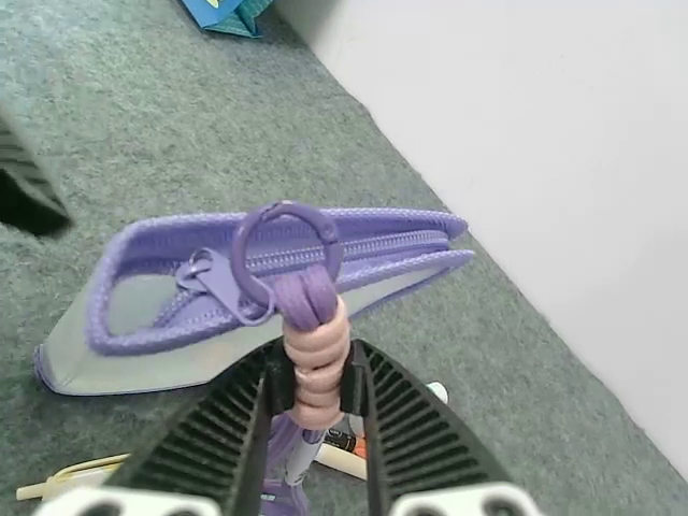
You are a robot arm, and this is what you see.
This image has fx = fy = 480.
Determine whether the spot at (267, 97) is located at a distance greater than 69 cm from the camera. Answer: No
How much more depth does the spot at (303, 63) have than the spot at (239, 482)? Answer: Roughly 50.9 cm
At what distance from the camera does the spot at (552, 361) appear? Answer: Roughly 49.6 cm
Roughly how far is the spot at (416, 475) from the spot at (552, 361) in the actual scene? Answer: Roughly 46.1 cm
